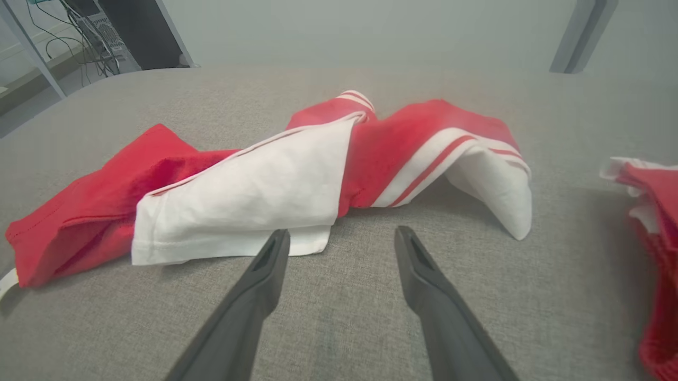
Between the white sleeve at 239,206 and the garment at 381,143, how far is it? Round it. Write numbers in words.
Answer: Nine centimetres.
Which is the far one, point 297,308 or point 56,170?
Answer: Point 56,170.
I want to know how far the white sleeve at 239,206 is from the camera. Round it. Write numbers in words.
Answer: Fifteen centimetres.
